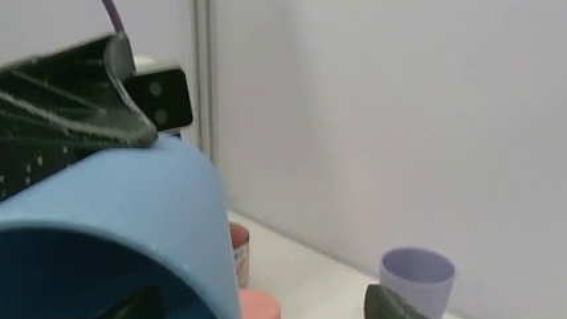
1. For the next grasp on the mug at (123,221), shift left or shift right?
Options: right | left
left
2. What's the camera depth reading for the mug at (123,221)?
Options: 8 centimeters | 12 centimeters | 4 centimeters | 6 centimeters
12 centimeters
